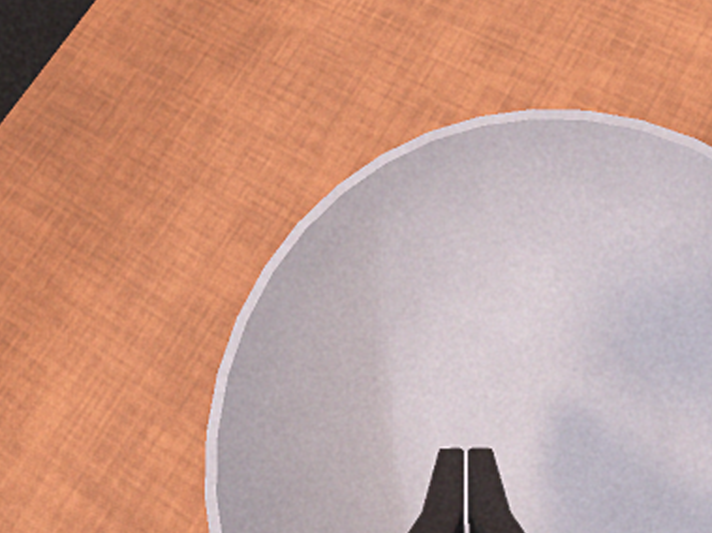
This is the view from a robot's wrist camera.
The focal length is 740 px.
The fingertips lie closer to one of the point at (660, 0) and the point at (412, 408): the point at (412, 408).
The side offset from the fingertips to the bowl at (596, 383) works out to 4.0 cm to the right.
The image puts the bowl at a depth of 22.3 cm.
